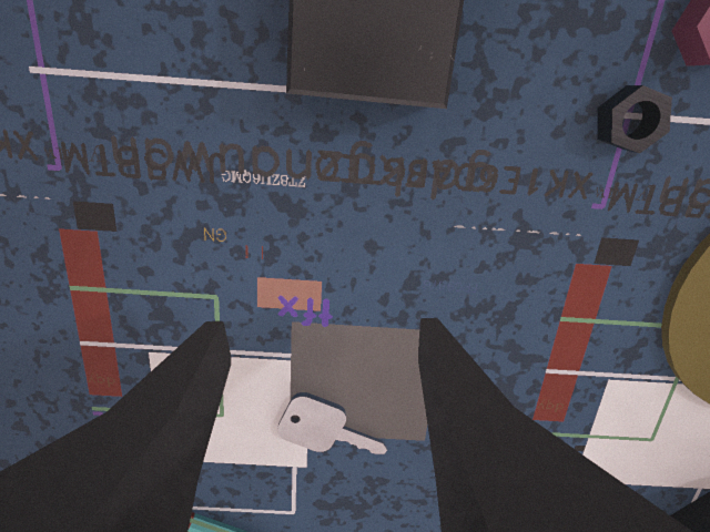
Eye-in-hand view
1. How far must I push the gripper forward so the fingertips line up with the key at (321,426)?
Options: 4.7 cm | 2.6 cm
2.6 cm
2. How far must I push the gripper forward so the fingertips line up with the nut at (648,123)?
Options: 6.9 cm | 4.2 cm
4.2 cm
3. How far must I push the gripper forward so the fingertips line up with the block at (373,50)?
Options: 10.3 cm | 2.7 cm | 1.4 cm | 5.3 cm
2.7 cm
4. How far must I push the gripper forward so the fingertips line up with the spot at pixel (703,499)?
2.1 cm
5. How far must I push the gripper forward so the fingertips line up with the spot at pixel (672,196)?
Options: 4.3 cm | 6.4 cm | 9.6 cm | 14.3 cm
4.3 cm
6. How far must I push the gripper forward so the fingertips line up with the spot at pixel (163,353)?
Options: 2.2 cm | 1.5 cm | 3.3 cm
3.3 cm
